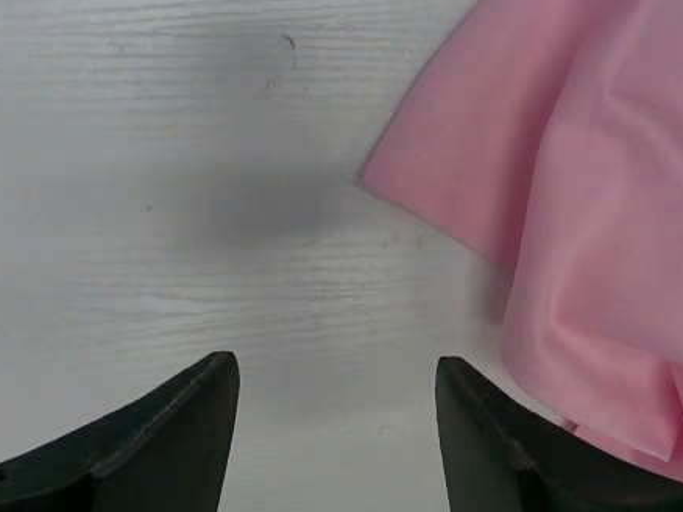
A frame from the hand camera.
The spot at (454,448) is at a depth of 124mm.
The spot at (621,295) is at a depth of 211mm.
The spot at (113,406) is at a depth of 232mm.
